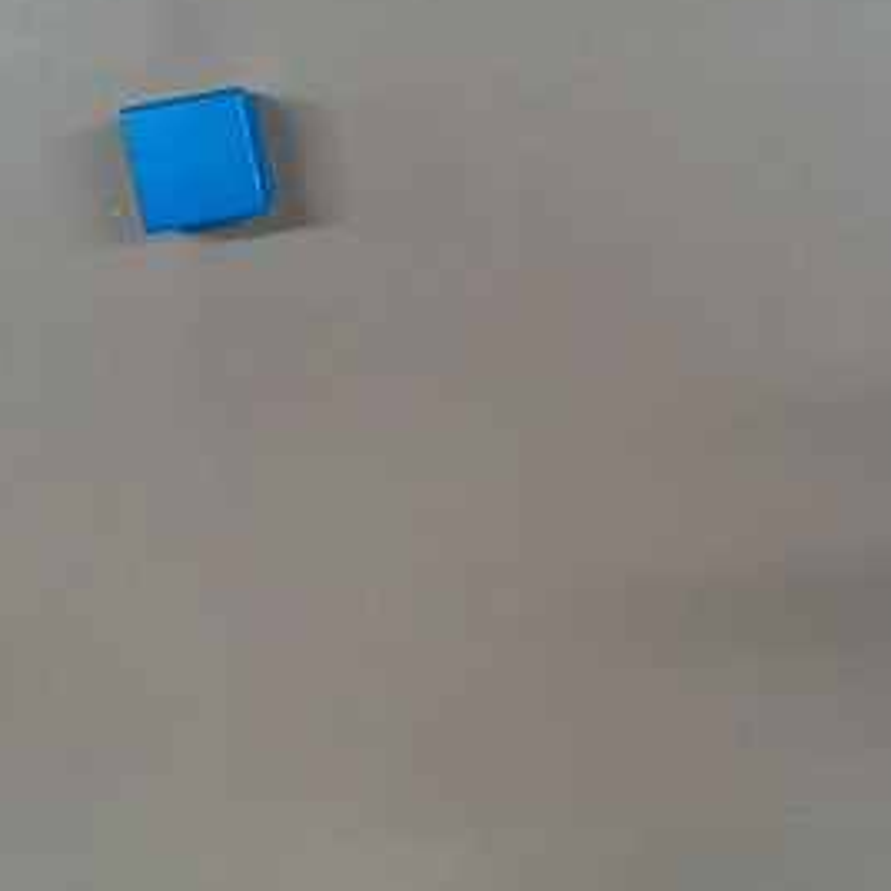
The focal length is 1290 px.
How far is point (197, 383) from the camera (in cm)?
57.5
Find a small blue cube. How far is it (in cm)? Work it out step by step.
Location: (194, 147)
Edge pixels: (135, 172), (265, 149)
Apparent size = √((265 - 135)² + (172 - 149)²) = 132 px
Real size ≈ 5.2 cm
Depth = focal length · real size / apparent size = 1290 · 5.2 / 132 = 50.8 cm
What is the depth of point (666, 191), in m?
0.56
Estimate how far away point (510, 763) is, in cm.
62.9
